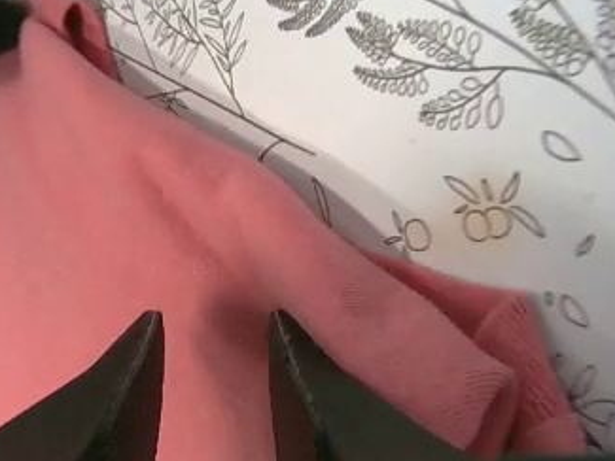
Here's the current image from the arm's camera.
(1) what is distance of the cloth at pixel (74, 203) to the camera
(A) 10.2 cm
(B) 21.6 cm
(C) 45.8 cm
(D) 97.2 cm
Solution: (B) 21.6 cm
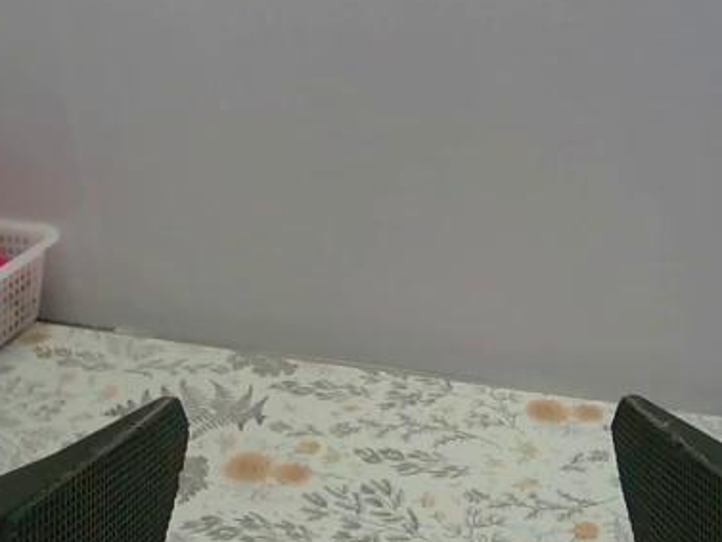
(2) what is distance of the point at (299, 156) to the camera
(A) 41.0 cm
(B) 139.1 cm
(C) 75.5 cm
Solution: (C) 75.5 cm
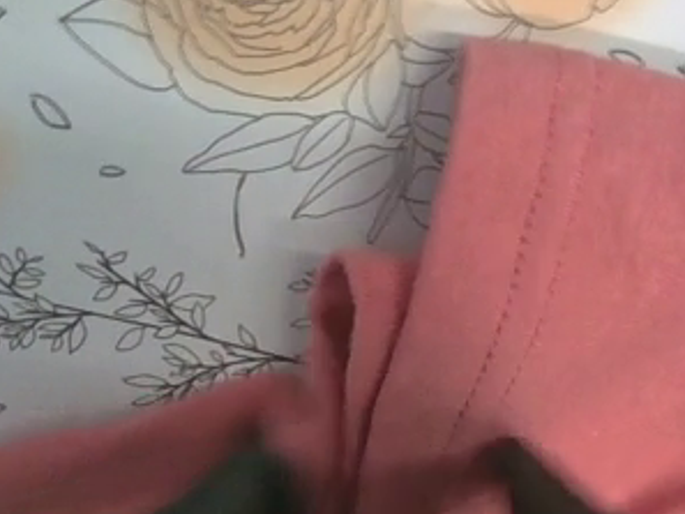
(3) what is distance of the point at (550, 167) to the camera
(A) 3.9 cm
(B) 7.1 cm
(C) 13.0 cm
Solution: (C) 13.0 cm
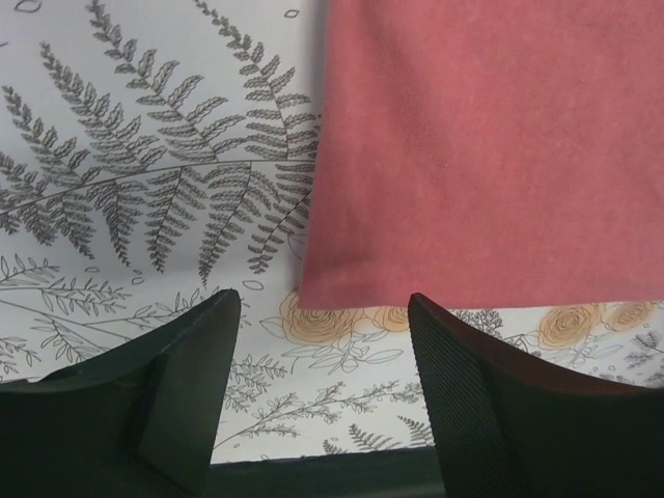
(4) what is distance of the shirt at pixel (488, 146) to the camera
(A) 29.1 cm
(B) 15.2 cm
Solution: (B) 15.2 cm
